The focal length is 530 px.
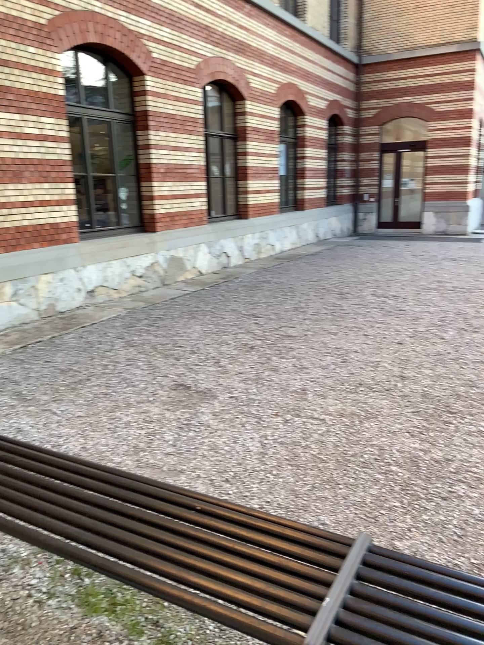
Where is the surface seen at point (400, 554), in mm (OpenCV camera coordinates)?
(511, 764, 1709)

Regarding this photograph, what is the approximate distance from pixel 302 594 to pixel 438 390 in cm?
301

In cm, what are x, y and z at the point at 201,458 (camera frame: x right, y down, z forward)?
(-24, 89, 333)

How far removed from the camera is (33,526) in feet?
6.24

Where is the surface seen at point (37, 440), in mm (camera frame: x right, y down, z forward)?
(-1351, 835, 3555)

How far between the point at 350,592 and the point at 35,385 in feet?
11.9

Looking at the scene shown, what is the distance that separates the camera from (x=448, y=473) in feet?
9.99

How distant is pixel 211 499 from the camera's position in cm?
204

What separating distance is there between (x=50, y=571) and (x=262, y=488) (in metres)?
1.15

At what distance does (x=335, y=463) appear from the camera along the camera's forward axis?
321 cm

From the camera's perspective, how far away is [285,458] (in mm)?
3295

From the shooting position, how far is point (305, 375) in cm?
467

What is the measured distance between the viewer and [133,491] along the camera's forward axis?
2115 mm

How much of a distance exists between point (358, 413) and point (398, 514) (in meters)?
1.23

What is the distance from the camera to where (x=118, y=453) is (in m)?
3.40

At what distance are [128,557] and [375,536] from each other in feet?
4.37

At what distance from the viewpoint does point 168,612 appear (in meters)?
2.10
